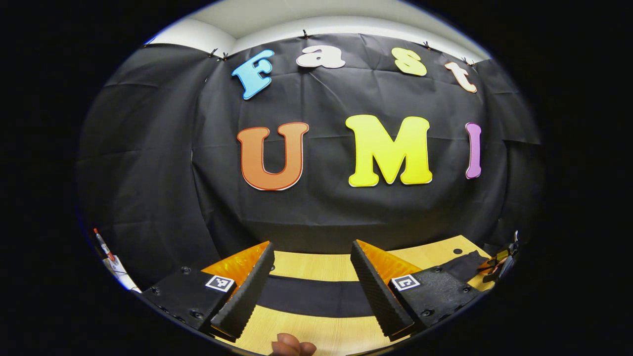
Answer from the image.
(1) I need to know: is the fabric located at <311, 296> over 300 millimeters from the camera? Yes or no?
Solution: yes
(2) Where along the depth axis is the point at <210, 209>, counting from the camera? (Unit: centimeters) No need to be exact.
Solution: ~69 centimeters
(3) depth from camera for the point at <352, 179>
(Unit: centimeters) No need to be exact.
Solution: ~56 centimeters
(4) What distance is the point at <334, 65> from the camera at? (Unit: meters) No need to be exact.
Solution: ~0.56 meters
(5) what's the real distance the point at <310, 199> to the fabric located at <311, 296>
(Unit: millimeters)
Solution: ~409 millimeters
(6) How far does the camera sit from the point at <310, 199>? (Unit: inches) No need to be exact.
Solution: ~23 inches
